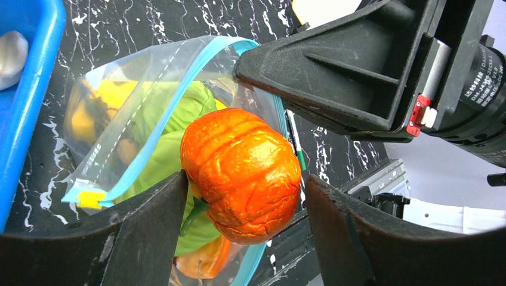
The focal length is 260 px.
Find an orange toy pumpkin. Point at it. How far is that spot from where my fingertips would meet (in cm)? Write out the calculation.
Where the fingertips would meet: pixel (244, 178), depth: about 14.9 cm
Orange toy pumpkin: pixel (239, 163), depth: about 11.9 cm
Forward = object depth - fingertip depth = 11.9 - 14.9 = -3.0 cm
Right of the fingertips: about -0.2 cm
Down from the fingertips: about -1.0 cm
Distance = sqrt(forward^2 + right^2 + down^2) = sqrt((-3.0)^2 + (-0.2)^2 + (-1.0)^2) = 3.2 cm
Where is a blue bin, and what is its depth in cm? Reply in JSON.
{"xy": [43, 27], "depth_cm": 23.2}
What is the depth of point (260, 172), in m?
0.119
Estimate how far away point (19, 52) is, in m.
0.277
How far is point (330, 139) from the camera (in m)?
0.608
